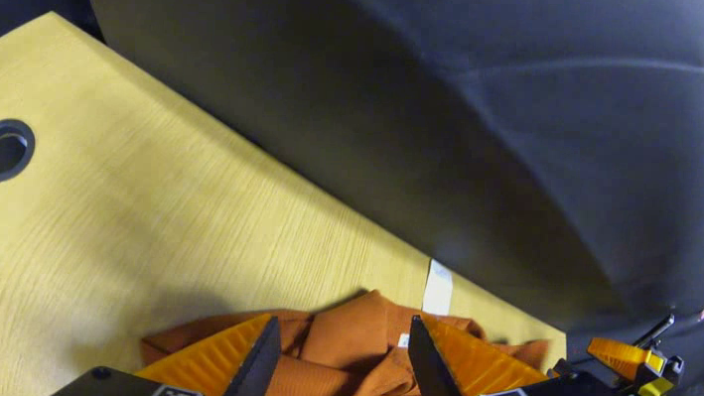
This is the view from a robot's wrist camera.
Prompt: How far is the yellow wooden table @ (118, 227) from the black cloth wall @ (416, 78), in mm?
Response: 243

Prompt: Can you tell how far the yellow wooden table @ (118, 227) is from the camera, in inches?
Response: 7.6

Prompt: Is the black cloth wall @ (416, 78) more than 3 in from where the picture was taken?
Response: yes

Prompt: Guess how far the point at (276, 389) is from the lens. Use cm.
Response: 20.6

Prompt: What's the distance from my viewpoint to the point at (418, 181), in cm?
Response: 27.3

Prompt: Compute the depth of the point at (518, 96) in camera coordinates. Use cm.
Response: 16.5

